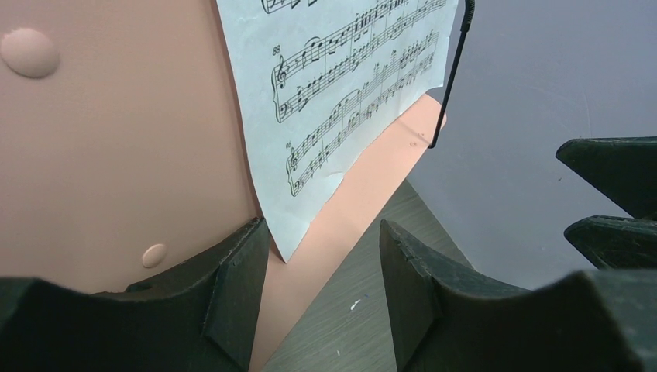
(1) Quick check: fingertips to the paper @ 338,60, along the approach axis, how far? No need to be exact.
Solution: 0.05 meters
